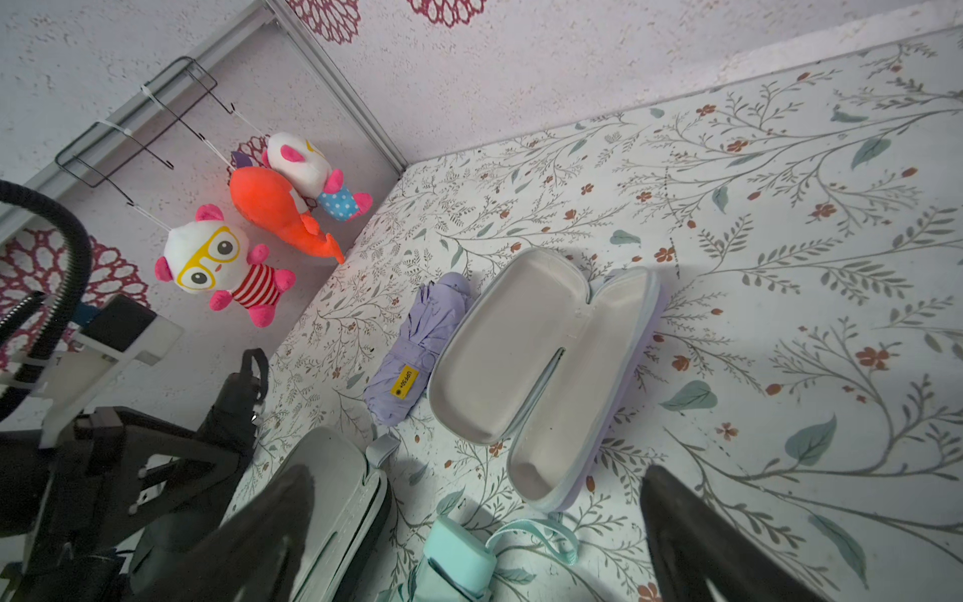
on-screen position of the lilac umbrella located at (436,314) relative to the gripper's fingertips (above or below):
above
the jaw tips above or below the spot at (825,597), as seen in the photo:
above
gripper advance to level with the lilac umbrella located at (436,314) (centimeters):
26
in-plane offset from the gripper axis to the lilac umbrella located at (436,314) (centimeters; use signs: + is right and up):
-5, -10
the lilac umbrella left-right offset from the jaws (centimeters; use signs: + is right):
-5
